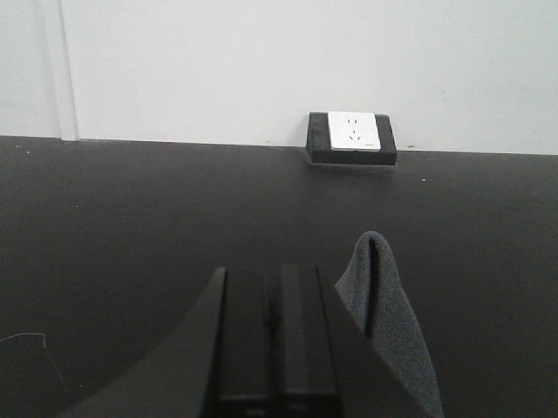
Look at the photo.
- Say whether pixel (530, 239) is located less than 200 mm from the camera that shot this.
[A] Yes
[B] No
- B
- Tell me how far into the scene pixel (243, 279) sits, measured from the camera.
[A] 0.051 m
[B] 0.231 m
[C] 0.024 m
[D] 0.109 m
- D
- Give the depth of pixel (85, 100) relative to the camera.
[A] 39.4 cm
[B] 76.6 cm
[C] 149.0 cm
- B
